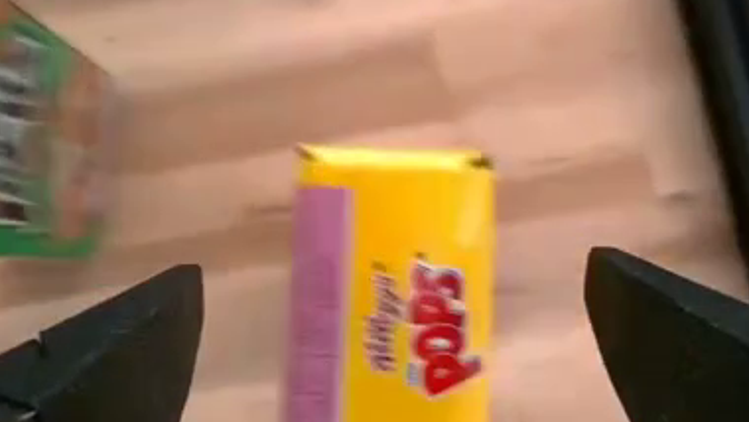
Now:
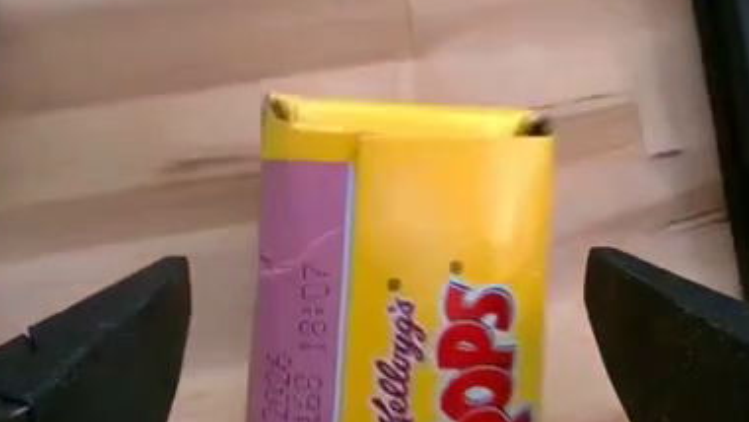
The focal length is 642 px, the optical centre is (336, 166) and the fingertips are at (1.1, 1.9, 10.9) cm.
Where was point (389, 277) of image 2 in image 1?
[373, 260]
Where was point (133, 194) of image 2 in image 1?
[222, 233]
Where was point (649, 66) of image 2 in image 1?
[656, 122]
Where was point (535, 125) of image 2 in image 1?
[481, 158]
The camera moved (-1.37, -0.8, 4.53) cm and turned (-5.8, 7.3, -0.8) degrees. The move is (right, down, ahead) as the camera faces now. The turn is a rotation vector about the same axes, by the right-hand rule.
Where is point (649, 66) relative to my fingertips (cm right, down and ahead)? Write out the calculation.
In image 1: (656, 122)
Lens distortion: small
Without the rotation = (656, 122) rotated by (5.8, -7.3, 0.8) degrees = (563, 64)
Parallax in x = 563 − 649 = -86 px
Pixels from centre = 563 − 336 = 227 px
Depth = (focal length × move right − pixels from centre × move ahead) ÷ parallax = (642 × (-1.37) − 227 × 4.53) ÷ (-86) = (-879.54 − 1028.31) ÷ (-86) = -1907.85 ÷ (-86) = 22.2 cm
Right of the camera = (x − centre x) × depth ÷ focal length = (649 − 336) × 22.2 ÷ 642 = 10.8 cm
Down from the camera = (y − centre y) × depth ÷ focal length = (66 − 166) × 22.2 ÷ 642 = -3.5 cm
Offset = (right, down, depth) − fingertips = (10.8, -3.5, 22.2) − (1.1, 1.9, 10.9) = (9.7, -5.4, 11.3) cm
Would the fingertips close on that exact spot? no
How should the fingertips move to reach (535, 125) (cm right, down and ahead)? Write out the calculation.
In image 1: (481, 158)
Lens distortion: small
Without the rotation = (481, 158) rotated by (5.8, -7.3, 0.8) degrees = (398, 95)
Parallax in x = 398 − 535 = -137 px
Pixels from centre = 398 − 336 = 62 px
Depth = (focal length × move right − pixels from centre × move ahead) ÷ parallax = (642 × (-1.37) − 62 × 4.53) ÷ (-137) = (-879.54 − 280.86) ÷ (-137) = -1160.4 ÷ (-137) = 8.5 cm
Right of the camera = (x − centre x) × depth ÷ focal length = (535 − 336) × 8.5 ÷ 642 = 2.6 cm
Down from the camera = (y − centre y) × depth ÷ focal length = (125 − 166) × 8.5 ÷ 642 = -0.5 cm
Offset = (right, down, depth) − fingertips = (2.6, -0.5, 8.5) − (1.1, 1.9, 10.9) = (1.5, -2.4, -2.4) cm
Would the fingertips close on that exact spot? no
